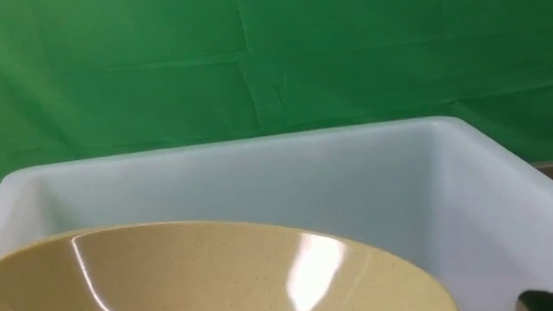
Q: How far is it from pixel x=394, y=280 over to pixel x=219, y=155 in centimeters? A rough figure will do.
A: 30 cm
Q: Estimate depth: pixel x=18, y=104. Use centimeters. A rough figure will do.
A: 70 cm
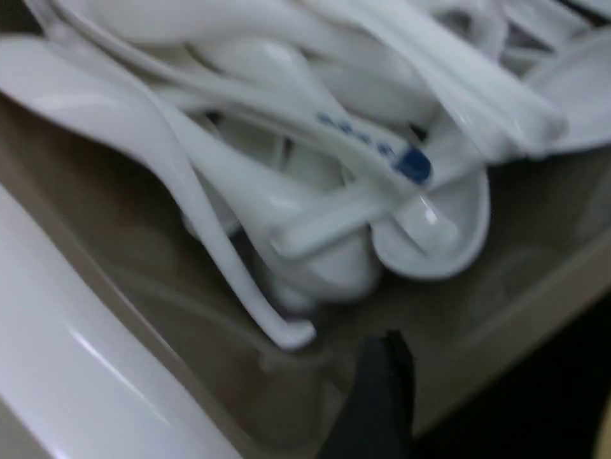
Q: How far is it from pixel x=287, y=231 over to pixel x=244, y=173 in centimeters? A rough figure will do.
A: 2 cm
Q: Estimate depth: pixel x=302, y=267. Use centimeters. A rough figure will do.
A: 18 cm
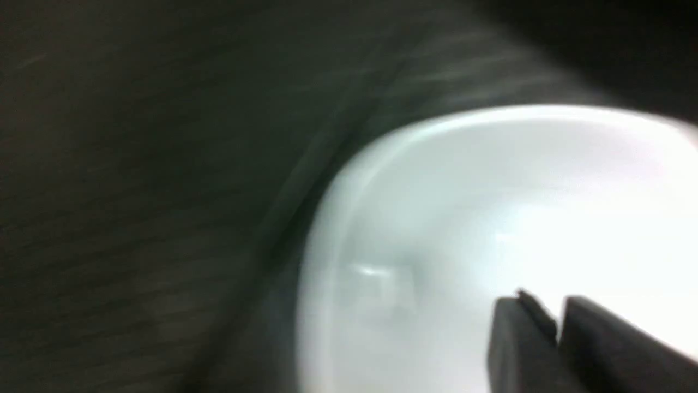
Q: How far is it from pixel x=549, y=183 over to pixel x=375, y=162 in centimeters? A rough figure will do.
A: 6 cm
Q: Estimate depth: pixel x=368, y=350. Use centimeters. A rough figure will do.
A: 19 cm
